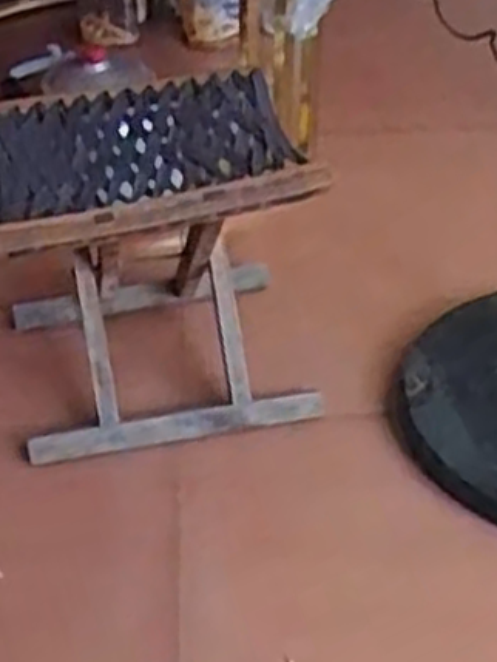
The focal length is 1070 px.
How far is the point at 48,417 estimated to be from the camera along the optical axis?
1156 mm

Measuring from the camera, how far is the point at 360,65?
1545mm

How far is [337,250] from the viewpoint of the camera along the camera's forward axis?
1.47 m

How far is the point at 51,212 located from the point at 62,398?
26.8 centimetres

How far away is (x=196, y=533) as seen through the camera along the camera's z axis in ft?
3.37

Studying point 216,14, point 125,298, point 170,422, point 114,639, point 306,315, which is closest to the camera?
point 114,639

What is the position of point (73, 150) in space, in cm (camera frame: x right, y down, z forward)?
(-17.4, -18.0, 104.7)

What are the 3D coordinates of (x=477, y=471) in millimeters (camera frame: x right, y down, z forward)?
(226, 138, 1099)

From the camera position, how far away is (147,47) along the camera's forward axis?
176.8cm

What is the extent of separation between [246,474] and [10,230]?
1.142ft

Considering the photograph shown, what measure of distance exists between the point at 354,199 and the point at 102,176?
583mm

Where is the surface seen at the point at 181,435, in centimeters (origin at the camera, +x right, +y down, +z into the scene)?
(-7.1, 10.9, 112.3)

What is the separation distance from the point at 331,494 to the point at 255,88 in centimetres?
42.4

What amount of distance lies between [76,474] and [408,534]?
33.6 centimetres

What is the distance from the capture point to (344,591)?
3.242 ft

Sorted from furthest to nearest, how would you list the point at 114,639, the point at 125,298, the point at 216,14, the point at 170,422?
the point at 216,14, the point at 125,298, the point at 170,422, the point at 114,639

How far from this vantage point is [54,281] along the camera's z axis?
126.0 centimetres

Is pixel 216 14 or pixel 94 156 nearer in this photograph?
pixel 94 156

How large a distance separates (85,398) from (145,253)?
0.18 m

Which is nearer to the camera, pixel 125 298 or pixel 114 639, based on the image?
pixel 114 639

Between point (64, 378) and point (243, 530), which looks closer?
point (243, 530)

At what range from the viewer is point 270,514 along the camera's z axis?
1042mm

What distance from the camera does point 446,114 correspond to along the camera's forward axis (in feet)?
4.97
